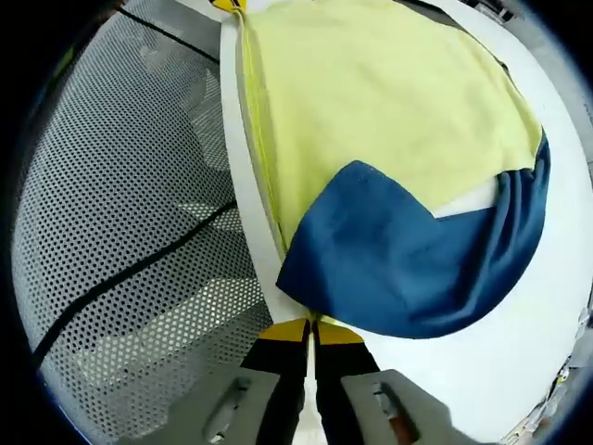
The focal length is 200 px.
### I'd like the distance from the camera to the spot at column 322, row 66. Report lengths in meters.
0.12 m

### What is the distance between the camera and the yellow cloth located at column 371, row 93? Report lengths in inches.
5 in

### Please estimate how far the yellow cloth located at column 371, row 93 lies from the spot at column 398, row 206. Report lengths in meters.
0.09 m

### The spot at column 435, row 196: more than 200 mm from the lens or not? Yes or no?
no

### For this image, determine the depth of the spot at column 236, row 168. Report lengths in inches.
5 in

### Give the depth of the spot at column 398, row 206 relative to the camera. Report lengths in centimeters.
10 cm

